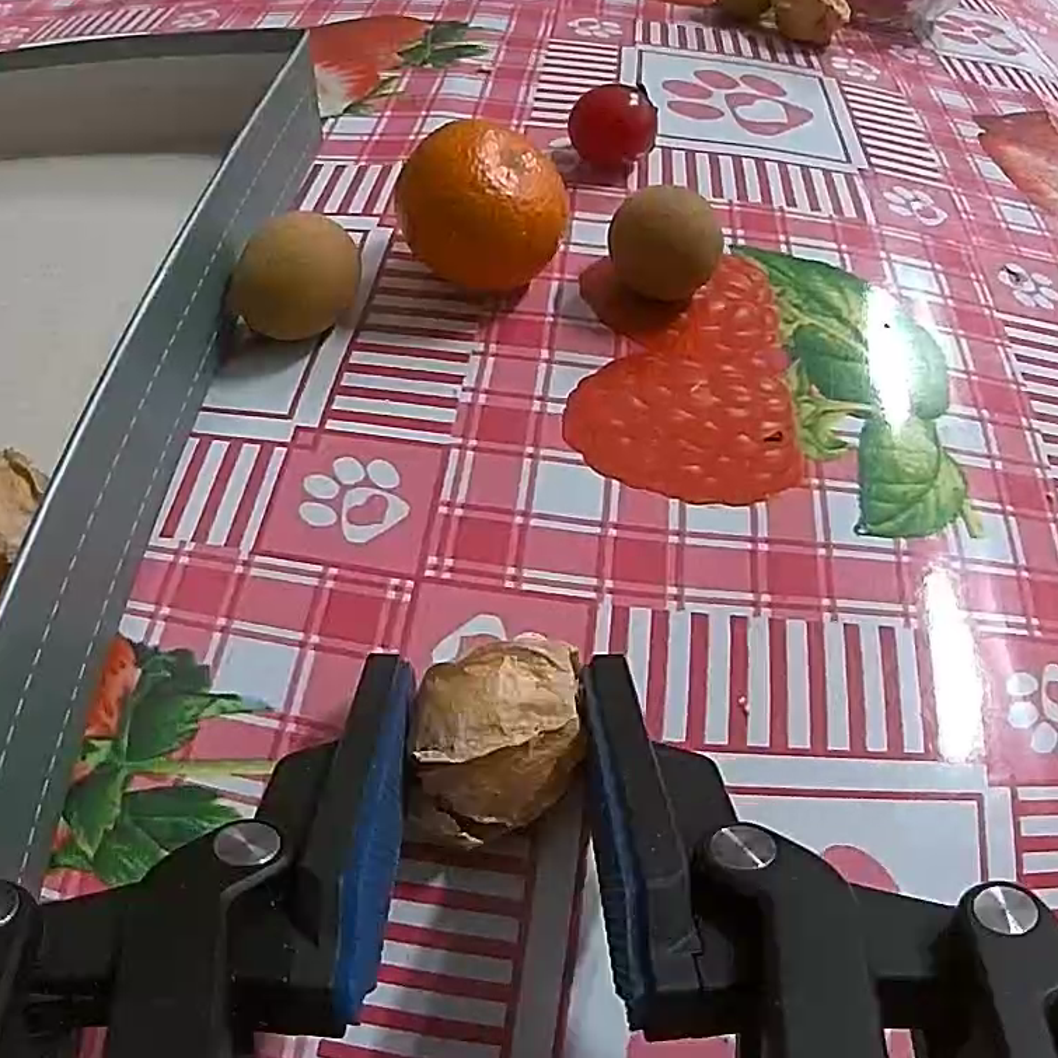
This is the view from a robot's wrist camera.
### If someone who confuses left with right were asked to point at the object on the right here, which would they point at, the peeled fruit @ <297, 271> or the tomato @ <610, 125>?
The peeled fruit.

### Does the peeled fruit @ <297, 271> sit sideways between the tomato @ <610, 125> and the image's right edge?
No.

